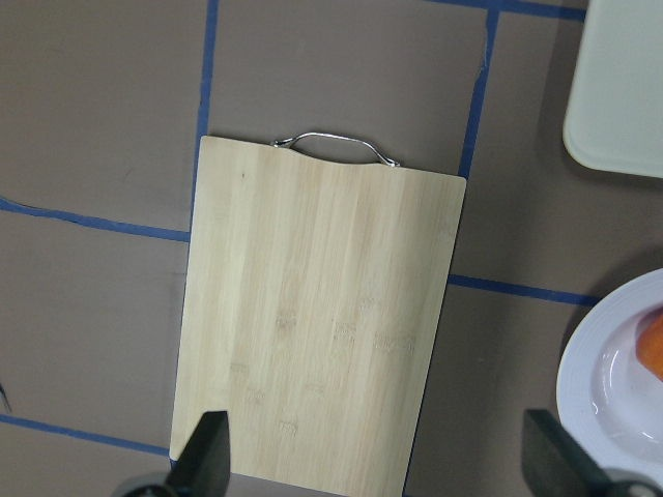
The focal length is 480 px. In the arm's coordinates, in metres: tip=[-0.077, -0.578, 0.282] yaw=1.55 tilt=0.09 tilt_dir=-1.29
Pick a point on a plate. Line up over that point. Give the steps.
Plate: pixel (608, 398)
Spot straight below the gripper: (375, 269)
Gap right in the image ≈ 0.212 m
Gap up in the image ≈ -0.122 m
Image right, in the arm's axes = (cos(yaw), sin(yaw)) = (cos(1.55), sin(1.55)) = (0.021, 1.000)
Image up, in the arm's axes = (-sin(yaw), cos(yaw)) = (-1.000, 0.021)
Move = gap right × image right + gap up × image up = 0.212 × (0.021, 1.000) + (-0.122) × (-1.000, 0.021) = (0.126, 0.209) m
New position = tip + move = (-0.077, -0.578) + (0.126, 0.209) = (0.049, -0.369) m
Length of the move = √(0.126² + 0.209²) = 0.244 m
Already lined up (within 0.02 m)? 0.244 ≥ 0.02, so no
